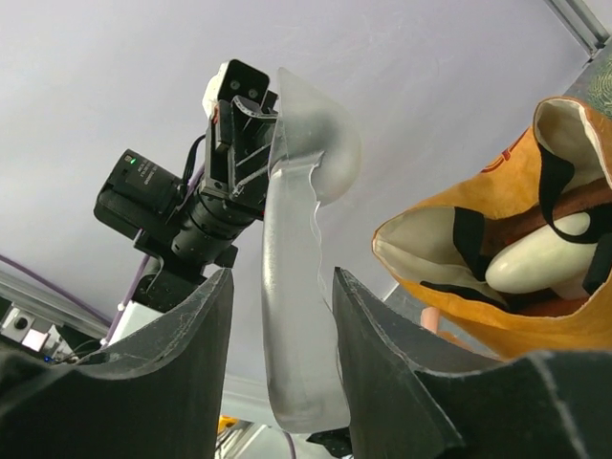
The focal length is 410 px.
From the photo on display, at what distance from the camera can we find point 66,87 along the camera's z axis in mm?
662

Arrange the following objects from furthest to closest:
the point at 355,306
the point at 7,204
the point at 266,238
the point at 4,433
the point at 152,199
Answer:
1. the point at 7,204
2. the point at 152,199
3. the point at 266,238
4. the point at 355,306
5. the point at 4,433

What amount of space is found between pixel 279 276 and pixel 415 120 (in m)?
0.732

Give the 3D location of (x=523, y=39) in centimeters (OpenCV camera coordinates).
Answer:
(40.2, -35.1, 77.6)

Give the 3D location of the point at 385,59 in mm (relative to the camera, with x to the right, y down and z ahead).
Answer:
(142, -305, 745)

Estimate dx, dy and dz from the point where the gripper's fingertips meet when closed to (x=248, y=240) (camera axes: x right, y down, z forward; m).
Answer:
(-0.109, 0.004, 0.680)

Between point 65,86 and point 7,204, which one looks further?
point 7,204

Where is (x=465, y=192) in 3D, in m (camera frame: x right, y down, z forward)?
(0.185, -0.043, 0.487)

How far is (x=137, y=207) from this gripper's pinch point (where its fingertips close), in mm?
246

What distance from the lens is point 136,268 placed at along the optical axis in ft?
2.660

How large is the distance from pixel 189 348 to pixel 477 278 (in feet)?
1.508

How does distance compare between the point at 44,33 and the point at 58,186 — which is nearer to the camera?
the point at 44,33

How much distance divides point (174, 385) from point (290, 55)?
2.369ft

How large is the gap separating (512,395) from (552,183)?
414mm

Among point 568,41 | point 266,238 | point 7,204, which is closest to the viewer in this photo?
point 266,238

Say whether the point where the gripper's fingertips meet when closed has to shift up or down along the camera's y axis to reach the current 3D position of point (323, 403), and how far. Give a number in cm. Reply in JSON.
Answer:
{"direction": "down", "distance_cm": 3.0}

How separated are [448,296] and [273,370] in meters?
0.265

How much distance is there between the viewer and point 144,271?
39.4 cm

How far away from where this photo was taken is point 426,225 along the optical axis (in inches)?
18.54

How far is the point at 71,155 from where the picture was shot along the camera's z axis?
2.312 ft

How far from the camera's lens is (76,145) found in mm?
700

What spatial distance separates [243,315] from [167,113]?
1.469 ft

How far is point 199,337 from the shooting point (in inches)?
3.47

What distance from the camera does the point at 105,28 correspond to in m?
0.640

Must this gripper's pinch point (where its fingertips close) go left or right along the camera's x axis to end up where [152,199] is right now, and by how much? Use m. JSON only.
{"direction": "left", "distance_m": 0.123}

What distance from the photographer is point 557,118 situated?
0.355m

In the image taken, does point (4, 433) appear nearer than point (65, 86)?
Yes
